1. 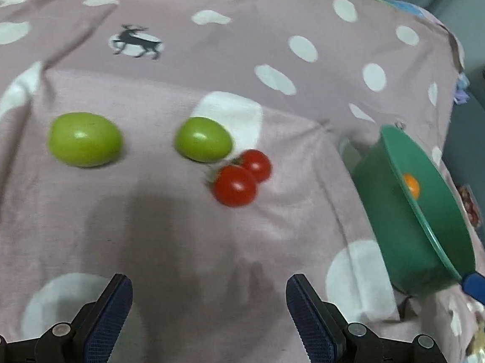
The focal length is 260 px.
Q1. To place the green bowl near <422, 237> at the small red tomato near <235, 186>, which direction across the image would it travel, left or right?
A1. left

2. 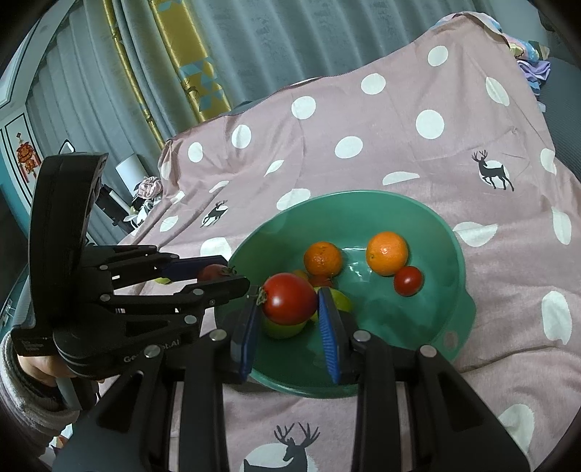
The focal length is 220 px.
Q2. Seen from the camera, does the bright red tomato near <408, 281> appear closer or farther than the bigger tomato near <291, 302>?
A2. farther

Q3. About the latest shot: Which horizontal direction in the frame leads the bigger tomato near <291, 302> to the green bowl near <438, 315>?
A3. right

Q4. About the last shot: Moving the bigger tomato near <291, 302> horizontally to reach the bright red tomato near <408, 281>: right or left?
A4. right

